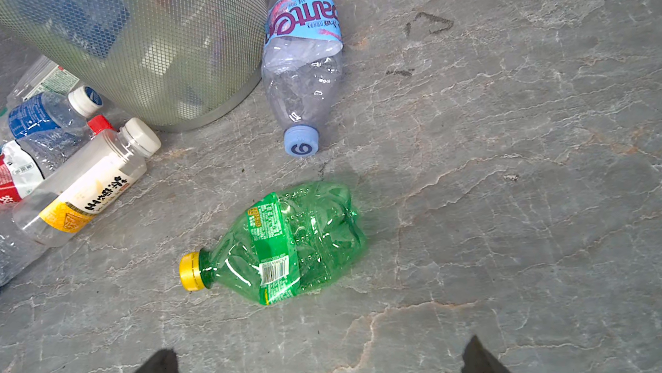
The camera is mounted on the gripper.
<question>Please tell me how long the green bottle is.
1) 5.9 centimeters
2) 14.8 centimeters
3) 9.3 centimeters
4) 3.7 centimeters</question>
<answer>2</answer>
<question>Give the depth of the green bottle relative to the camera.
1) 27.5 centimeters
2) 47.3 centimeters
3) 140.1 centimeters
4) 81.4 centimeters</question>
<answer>1</answer>
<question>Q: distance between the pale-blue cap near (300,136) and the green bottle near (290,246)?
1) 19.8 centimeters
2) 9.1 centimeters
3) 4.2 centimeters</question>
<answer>2</answer>
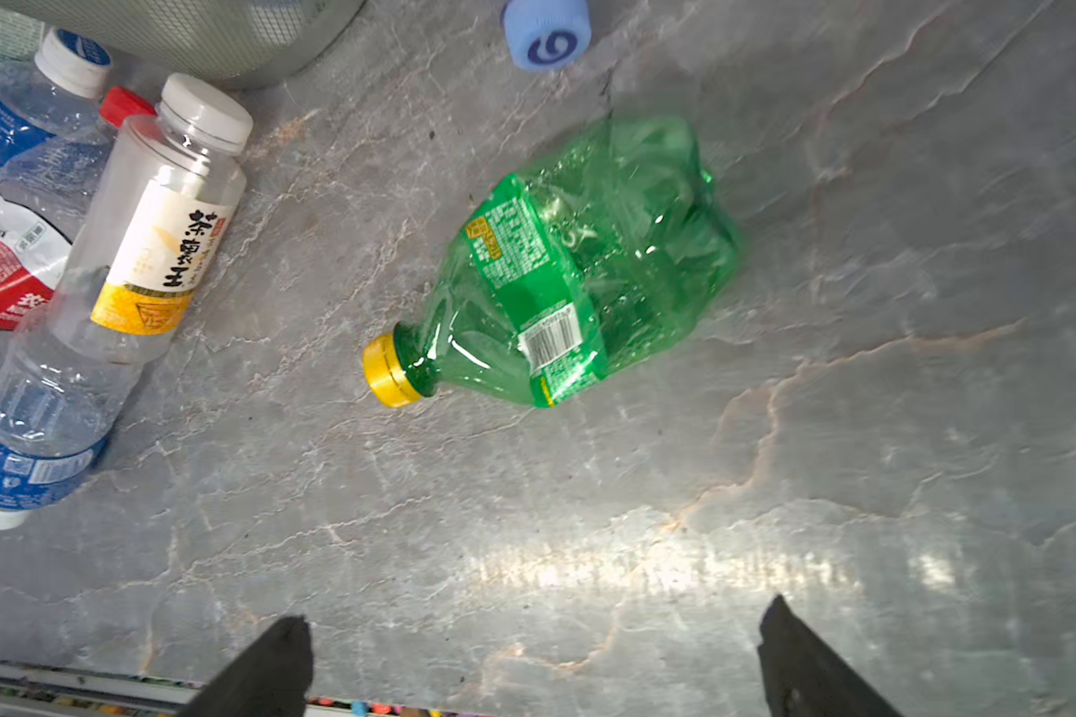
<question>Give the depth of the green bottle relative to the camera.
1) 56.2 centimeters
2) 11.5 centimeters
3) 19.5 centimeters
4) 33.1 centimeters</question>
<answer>3</answer>
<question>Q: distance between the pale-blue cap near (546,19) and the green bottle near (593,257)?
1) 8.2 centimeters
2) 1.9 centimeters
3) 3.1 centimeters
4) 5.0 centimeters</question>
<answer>1</answer>
